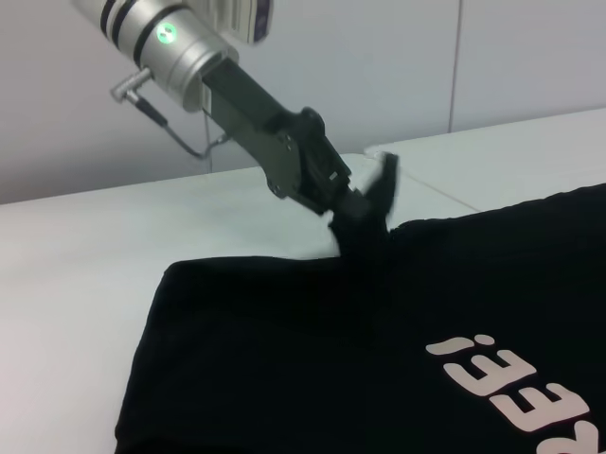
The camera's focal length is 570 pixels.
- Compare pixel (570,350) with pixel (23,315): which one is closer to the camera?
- Pixel (570,350)
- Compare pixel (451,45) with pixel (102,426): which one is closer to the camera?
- Pixel (102,426)
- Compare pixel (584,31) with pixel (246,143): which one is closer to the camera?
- Pixel (246,143)
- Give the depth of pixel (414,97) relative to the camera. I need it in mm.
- 903 mm
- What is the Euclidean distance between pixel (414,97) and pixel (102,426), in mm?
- 708 mm
